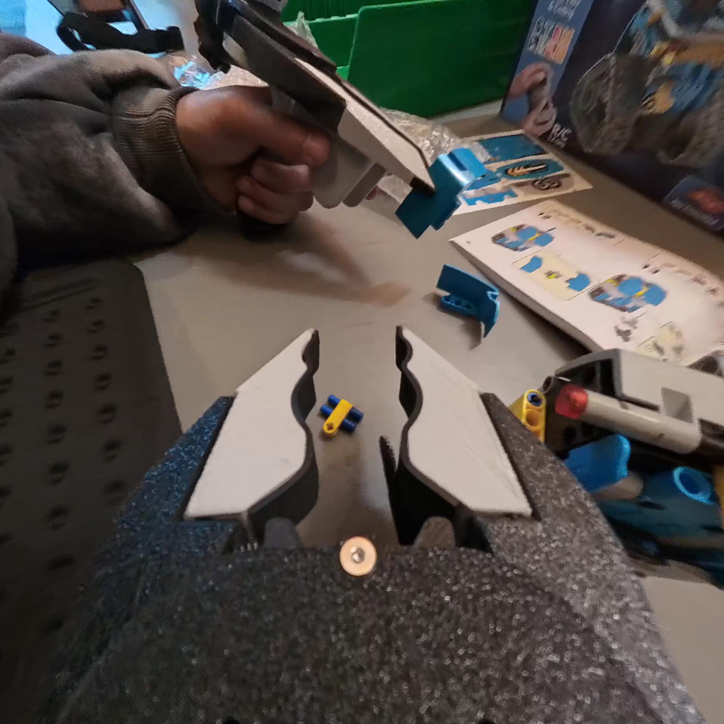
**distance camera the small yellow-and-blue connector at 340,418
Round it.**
I'd say 7 inches.

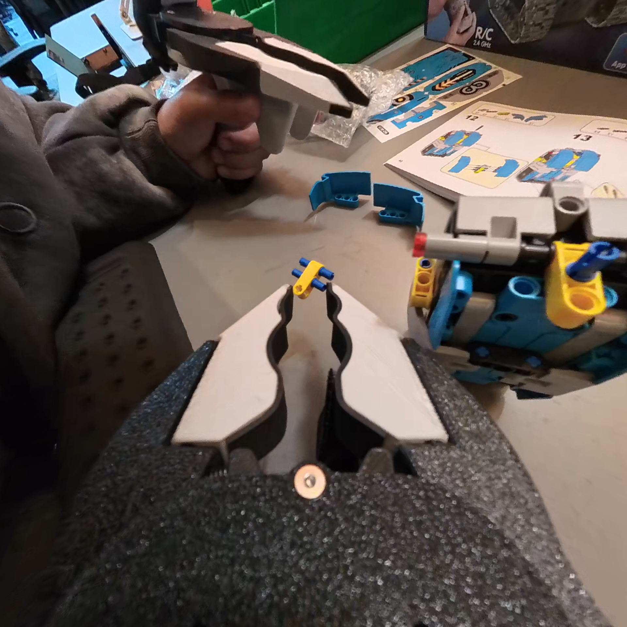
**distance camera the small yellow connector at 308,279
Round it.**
I'd say 6 inches.

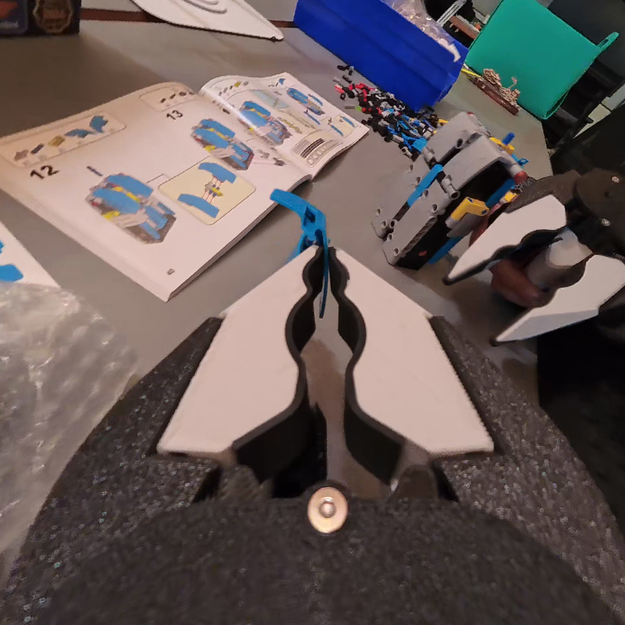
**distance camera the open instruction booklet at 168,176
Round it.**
I'd say 9 inches.

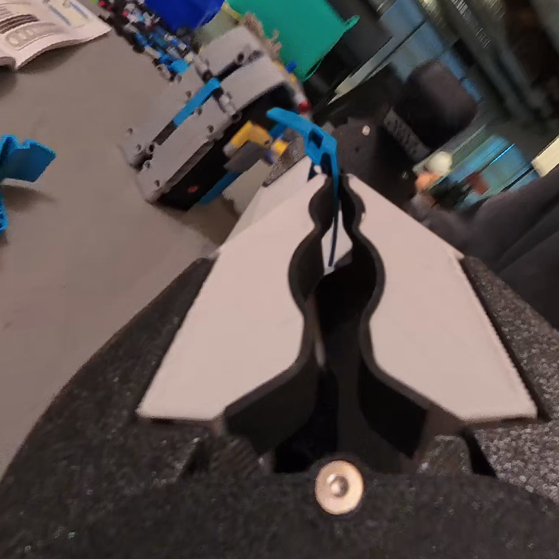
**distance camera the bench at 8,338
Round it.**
I'd say 6 inches.

